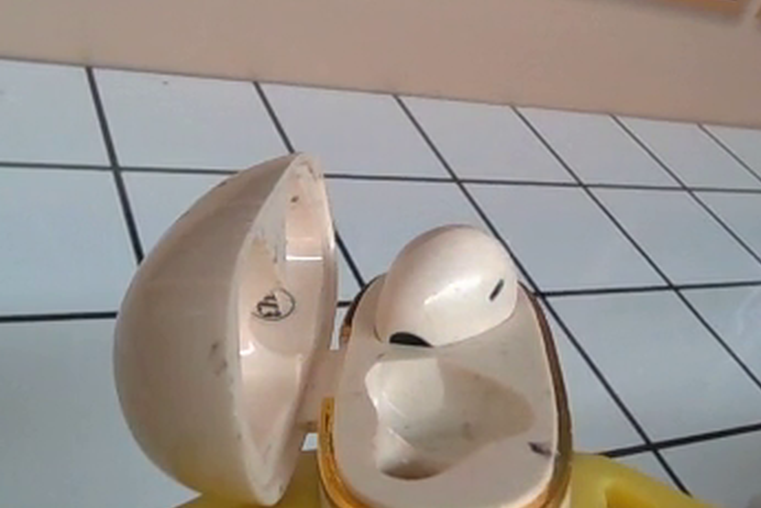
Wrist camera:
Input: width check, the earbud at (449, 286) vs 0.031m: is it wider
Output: no
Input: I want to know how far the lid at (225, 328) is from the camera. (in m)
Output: It's 0.066m away.
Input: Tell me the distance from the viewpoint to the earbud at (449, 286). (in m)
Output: About 0.090m from the camera.
